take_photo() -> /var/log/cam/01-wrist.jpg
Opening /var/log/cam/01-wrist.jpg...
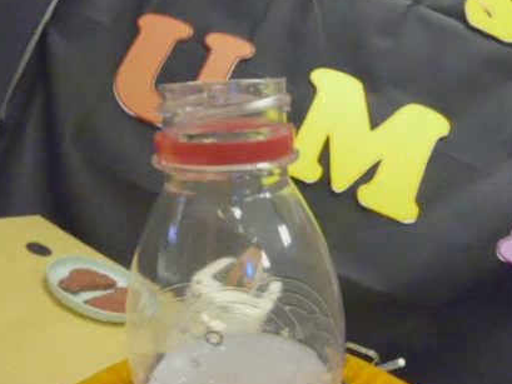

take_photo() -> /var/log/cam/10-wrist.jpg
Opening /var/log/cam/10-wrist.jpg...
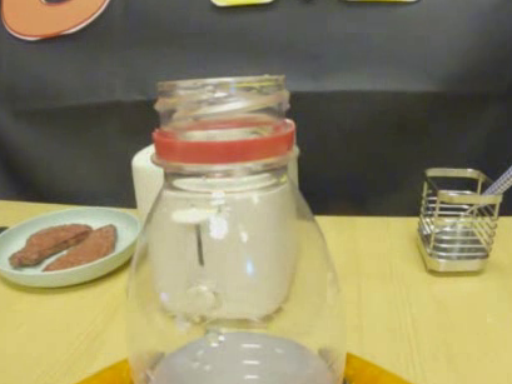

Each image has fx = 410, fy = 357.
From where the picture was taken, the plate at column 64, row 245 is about 47.5 centimetres away.
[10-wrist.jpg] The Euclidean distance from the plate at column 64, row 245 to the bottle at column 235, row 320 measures 45.5 centimetres.
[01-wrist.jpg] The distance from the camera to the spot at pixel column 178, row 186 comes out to 9.3 centimetres.
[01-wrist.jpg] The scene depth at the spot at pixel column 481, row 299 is 78.5 centimetres.
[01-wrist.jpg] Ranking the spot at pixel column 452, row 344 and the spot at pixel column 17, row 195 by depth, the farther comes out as the spot at pixel column 17, row 195.
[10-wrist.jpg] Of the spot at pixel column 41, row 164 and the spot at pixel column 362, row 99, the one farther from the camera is the spot at pixel column 41, row 164.
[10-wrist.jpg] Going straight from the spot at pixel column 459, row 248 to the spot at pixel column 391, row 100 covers 29.7 centimetres.
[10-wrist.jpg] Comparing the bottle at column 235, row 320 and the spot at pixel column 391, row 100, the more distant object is the spot at pixel column 391, row 100.
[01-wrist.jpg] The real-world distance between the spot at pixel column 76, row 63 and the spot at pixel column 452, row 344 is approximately 122.2 centimetres.
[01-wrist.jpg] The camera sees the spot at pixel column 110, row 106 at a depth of 95.5 centimetres.
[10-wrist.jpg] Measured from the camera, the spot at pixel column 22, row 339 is 30.9 centimetres away.
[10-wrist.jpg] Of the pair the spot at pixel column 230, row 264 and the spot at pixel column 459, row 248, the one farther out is the spot at pixel column 459, row 248.
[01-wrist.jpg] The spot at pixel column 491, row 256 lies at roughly 78.7 centimetres from the camera.
